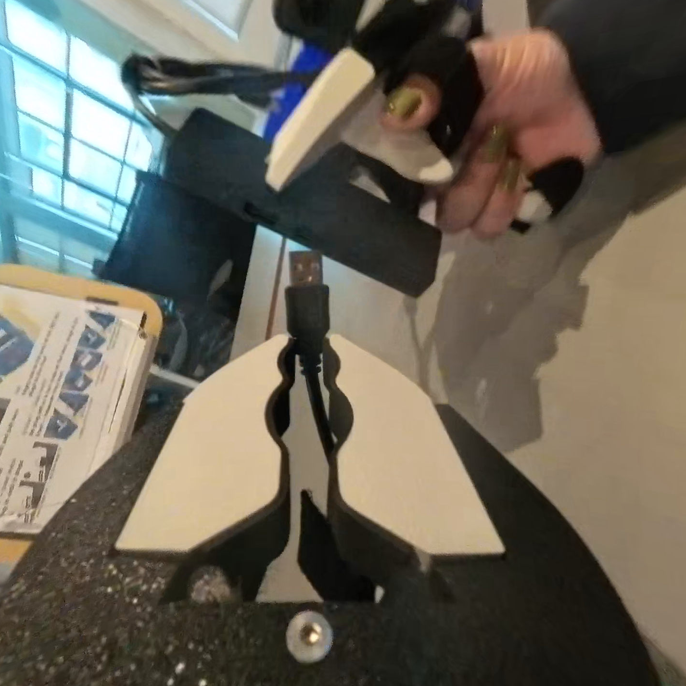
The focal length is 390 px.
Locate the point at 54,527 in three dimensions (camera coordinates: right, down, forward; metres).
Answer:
(-0.050, 0.032, 0.060)

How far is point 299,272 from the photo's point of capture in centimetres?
13.3

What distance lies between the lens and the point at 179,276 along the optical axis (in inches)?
48.89

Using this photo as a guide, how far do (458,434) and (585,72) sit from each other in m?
0.184

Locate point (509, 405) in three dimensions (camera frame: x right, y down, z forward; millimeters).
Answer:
(92, 36, 227)

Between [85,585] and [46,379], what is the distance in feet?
1.581

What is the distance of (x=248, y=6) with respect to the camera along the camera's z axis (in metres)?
3.479

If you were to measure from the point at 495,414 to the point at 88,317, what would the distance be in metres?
0.487

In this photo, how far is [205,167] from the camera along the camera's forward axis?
0.132 meters

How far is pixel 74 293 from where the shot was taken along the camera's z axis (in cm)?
48.2

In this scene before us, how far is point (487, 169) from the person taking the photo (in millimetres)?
186

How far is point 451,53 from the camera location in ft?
0.496

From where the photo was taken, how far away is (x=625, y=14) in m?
0.174

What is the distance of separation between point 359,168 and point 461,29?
9.2 cm

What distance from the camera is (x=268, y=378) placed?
102 millimetres

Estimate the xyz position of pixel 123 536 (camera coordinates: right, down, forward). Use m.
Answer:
(-0.037, 0.033, 0.060)
